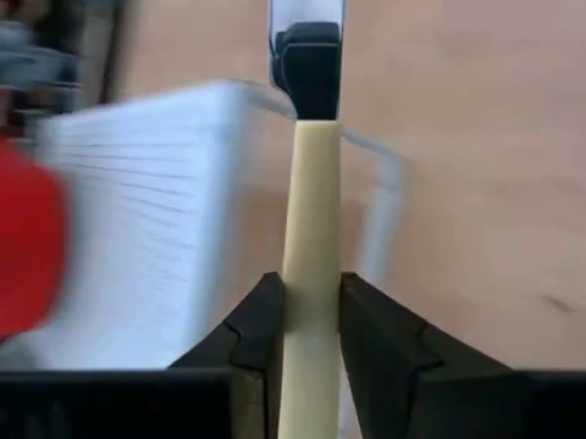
A string stretched from point 481,323 to point 568,312 would measure 3.8 cm.
A string stretched from point 311,290 to point 366,96 would measure 20.4 cm.
A string stretched from point 552,207 to point 318,133 would measure 15.2 cm.
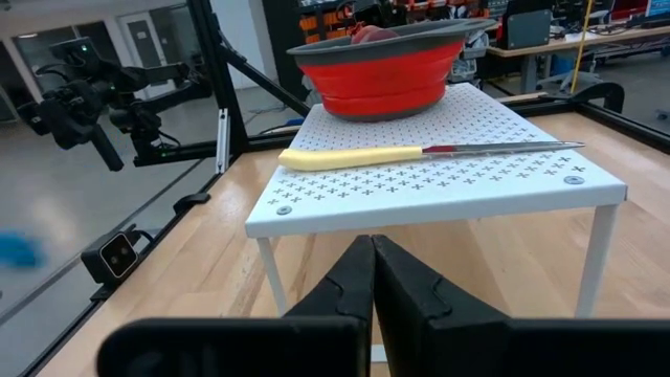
A string stretched from point 214,16 to point 160,265 would measure 52.4 cm.
A string stretched from point 425,133 to point 262,316 would measure 22.9 cm.
A string stretched from point 336,226 to point 363,274 would measure 12.9 cm.
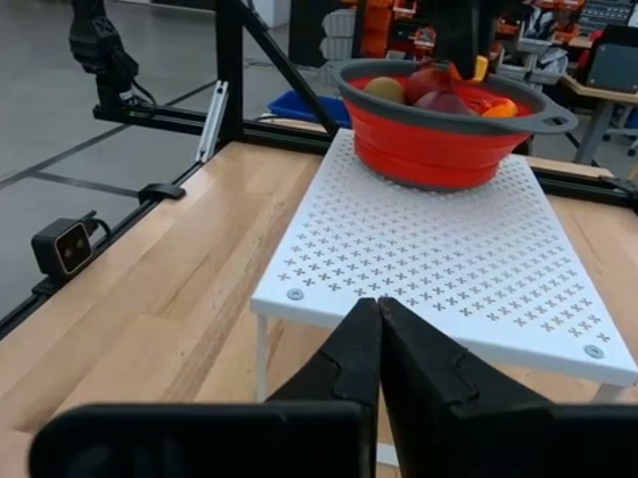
A string stretched from point 475,136 to point 327,389 would measure 29.8 cm.
A string stretched from point 71,259 to point 628,104 would measure 258.4 cm.
A string stretched from point 406,118 to point 435,248 would measure 10.3 cm.
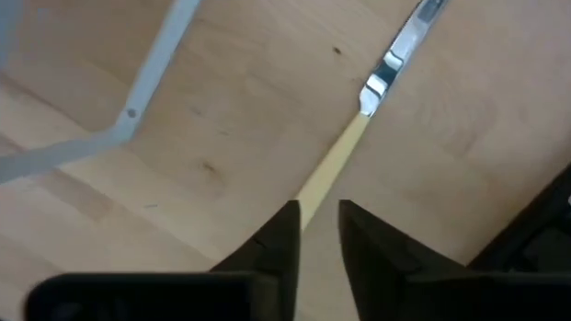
A string stretched from point 369,183 to point 18,181 would measure 29.7 cm.
A string stretched from point 21,158 to point 388,32 would measure 31.0 cm.
A string stretched from point 384,292 to point 307,304 would measure 23.8 cm.
